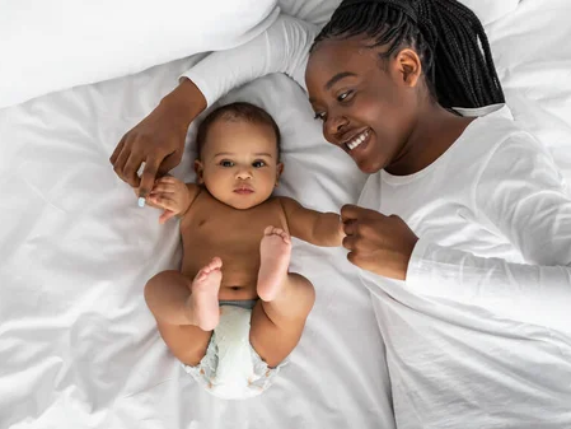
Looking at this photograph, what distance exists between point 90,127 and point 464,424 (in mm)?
914

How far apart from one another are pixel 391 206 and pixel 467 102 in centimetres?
28

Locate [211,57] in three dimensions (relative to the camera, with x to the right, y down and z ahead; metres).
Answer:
(-0.15, -0.32, 1.33)

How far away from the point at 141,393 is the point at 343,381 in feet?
1.25

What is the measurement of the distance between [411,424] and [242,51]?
0.80 m

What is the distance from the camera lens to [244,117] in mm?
1298

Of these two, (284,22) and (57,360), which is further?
(284,22)

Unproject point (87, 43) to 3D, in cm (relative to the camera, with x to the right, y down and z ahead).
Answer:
(-37, -32, 120)

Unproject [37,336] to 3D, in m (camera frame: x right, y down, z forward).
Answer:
(-0.45, 0.22, 1.16)

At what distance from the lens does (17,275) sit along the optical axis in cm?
119

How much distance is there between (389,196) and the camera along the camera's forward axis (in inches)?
49.4

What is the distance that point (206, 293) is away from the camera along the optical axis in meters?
1.07

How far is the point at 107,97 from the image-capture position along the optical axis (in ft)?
4.41

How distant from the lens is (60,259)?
1214mm

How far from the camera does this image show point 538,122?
1.39 metres

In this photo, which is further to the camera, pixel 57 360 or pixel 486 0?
pixel 486 0

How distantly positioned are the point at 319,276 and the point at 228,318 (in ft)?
0.76

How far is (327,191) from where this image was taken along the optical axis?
137 centimetres

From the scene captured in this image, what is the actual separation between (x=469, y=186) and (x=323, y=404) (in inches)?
19.1

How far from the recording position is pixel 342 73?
1.17 meters
